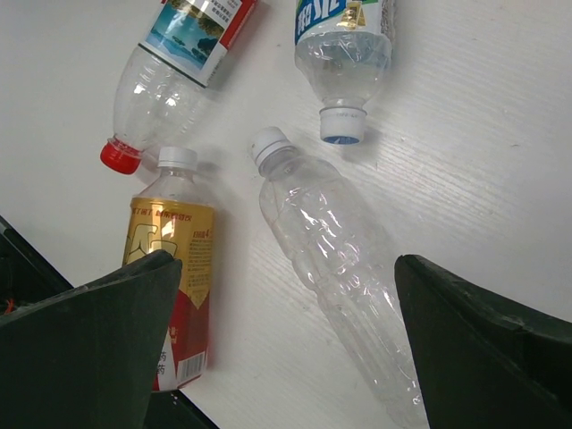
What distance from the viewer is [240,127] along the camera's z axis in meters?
0.33

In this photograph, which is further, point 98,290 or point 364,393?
point 364,393

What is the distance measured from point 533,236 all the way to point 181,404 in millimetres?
304

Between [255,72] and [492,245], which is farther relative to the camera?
[255,72]

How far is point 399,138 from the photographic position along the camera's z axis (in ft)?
0.92

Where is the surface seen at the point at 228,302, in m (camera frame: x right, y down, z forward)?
(-0.048, 0.074, 0.325)

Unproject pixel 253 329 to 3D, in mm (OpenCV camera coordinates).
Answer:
(-26, 93, 314)

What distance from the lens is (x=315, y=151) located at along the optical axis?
305mm

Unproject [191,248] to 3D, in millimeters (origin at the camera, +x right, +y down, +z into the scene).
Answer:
(-70, 26, 289)

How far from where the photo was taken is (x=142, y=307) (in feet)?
0.38

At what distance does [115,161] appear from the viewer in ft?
1.08

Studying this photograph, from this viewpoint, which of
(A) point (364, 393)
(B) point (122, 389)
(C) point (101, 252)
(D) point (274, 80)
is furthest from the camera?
(C) point (101, 252)

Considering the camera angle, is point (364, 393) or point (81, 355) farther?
point (364, 393)

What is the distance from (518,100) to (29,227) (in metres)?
0.48

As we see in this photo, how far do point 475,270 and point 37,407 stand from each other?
0.825ft

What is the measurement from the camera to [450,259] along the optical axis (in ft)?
0.85

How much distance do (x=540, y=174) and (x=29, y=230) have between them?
48.8 cm

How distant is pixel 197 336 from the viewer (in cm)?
29.5

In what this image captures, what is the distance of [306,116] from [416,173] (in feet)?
0.32

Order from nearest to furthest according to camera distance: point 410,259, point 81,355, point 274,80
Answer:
point 81,355
point 410,259
point 274,80

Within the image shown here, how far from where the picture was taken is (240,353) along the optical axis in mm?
317

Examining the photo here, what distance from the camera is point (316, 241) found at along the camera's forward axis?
0.881 ft

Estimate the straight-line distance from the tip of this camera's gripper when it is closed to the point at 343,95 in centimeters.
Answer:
15.3

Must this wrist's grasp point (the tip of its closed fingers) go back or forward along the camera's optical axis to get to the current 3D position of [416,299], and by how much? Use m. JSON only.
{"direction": "back", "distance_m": 0.025}

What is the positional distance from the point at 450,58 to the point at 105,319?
0.900 ft

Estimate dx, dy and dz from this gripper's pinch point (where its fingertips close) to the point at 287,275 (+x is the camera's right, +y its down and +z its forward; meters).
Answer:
(0.001, 0.031, 0.156)

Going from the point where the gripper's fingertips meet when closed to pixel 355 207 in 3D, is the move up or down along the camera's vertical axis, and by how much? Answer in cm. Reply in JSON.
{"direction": "up", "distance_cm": 2.3}
